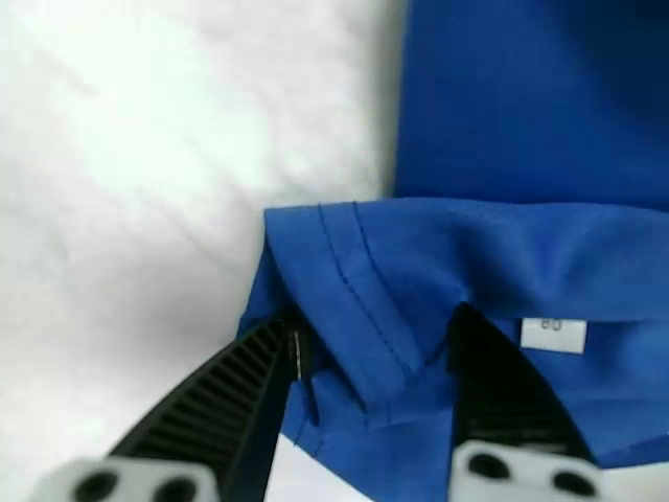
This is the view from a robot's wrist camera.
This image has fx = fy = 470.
**So how long's the size tag located at (552, 329)? A rough figure will do.**
0.02m

